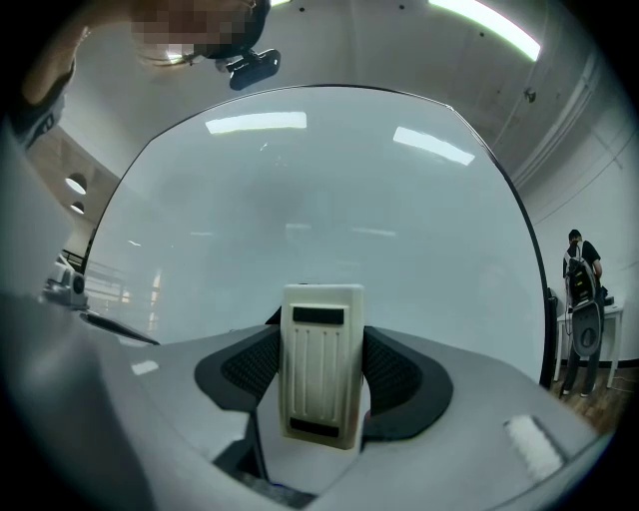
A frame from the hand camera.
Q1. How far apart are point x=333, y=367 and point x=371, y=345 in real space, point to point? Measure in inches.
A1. The distance is about 1 inch.

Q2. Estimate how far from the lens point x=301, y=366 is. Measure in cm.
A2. Roughly 8 centimetres.

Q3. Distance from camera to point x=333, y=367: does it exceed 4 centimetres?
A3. yep

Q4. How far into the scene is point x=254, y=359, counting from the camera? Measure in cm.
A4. Depth: 6 centimetres.

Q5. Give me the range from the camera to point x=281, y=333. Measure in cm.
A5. It's about 9 centimetres away.

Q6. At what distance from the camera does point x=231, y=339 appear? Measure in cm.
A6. It's about 6 centimetres away.

